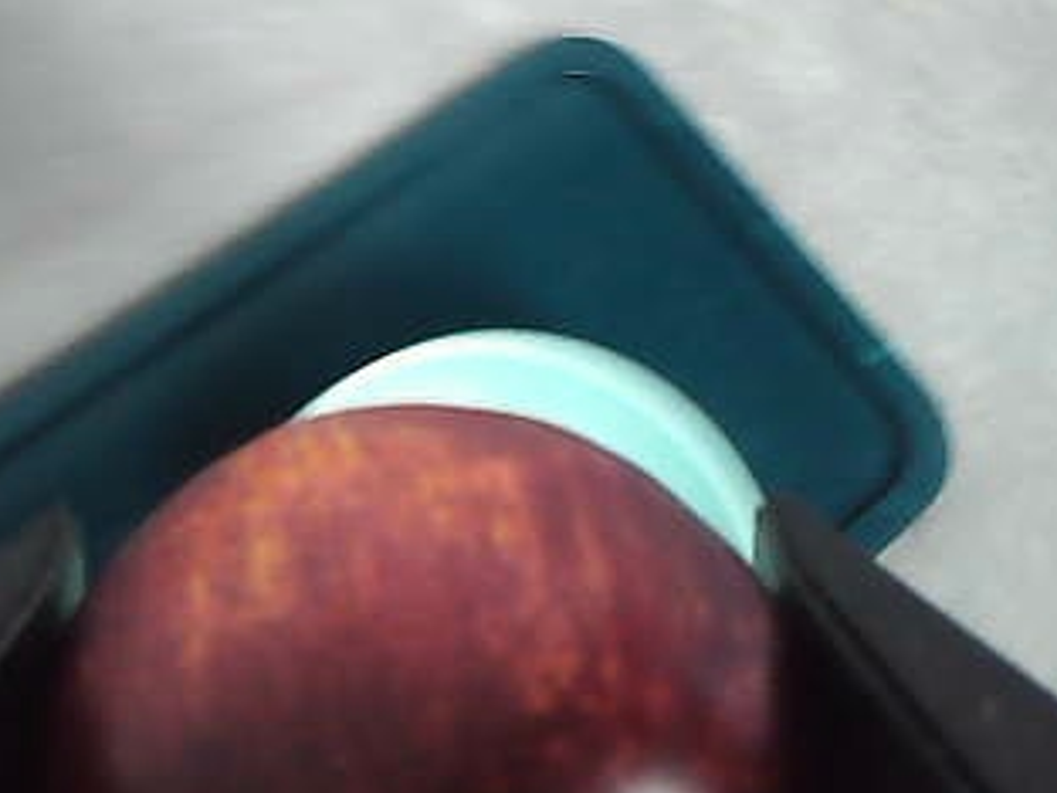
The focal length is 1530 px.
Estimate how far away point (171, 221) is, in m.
0.41
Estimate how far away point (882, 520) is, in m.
0.40
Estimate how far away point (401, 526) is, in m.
0.09
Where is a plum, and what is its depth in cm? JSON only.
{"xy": [421, 689], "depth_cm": 8.5}
